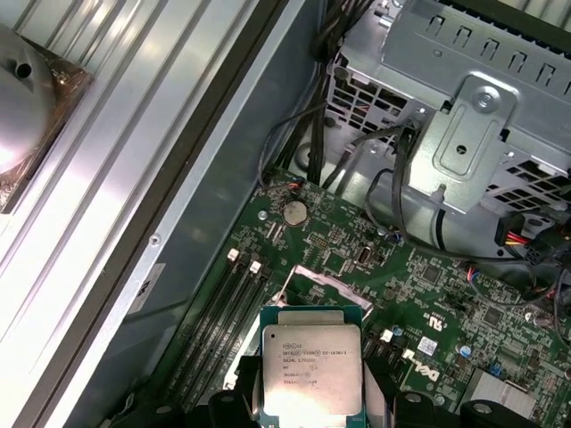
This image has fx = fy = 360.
the surface at (444, 357) camera distance ... 28.2 centimetres
less depth (the surface at (434, 250) vs the chip at (312, 369)) ... the chip at (312, 369)
distance the chip at (312, 369) to the surface at (436, 234) ... 19.6 centimetres
